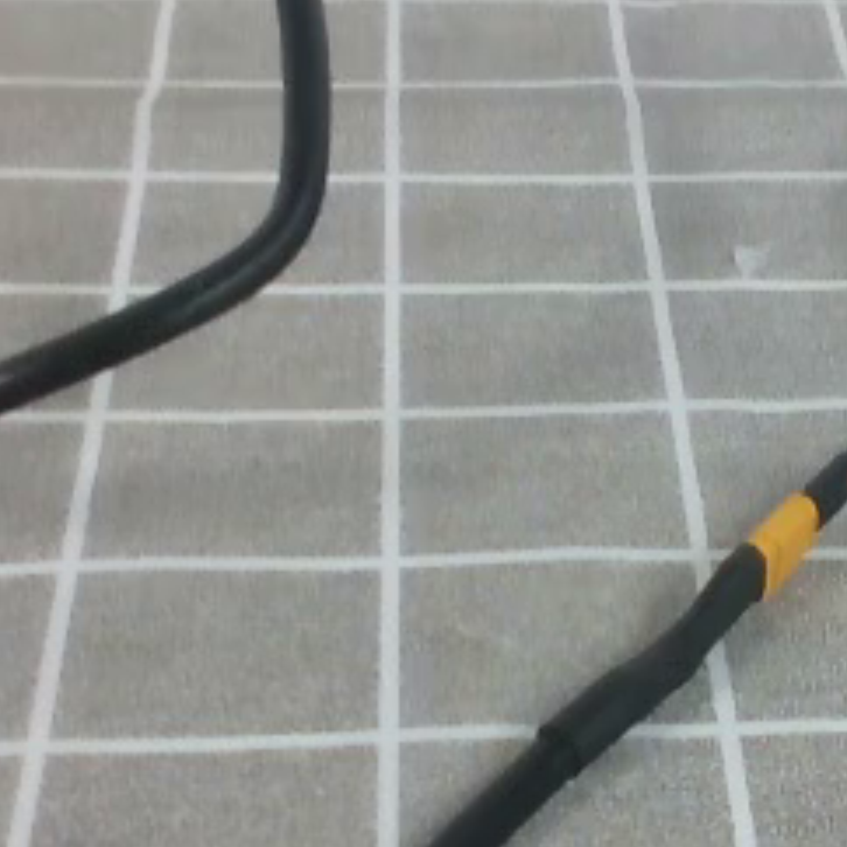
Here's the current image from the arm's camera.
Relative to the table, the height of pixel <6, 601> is 0 mm.
